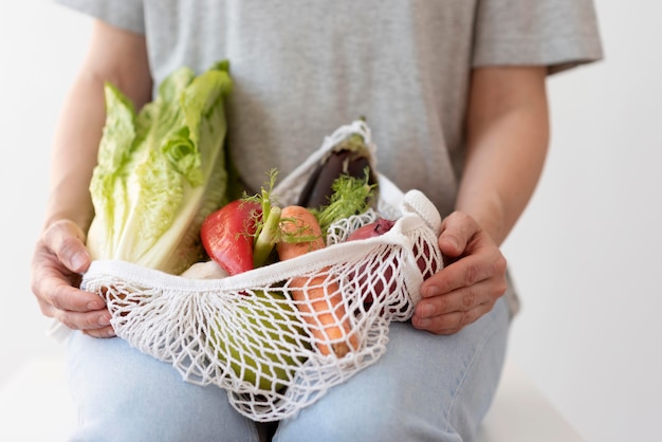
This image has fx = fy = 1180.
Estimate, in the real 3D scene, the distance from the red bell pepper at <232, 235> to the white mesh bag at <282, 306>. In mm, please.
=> 89 millimeters
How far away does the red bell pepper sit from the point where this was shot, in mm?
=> 1132 millimeters
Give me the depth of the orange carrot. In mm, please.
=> 1080 millimeters
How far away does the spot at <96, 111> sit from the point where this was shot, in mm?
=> 1426 millimeters
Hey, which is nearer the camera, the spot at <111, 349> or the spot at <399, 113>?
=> The spot at <111, 349>
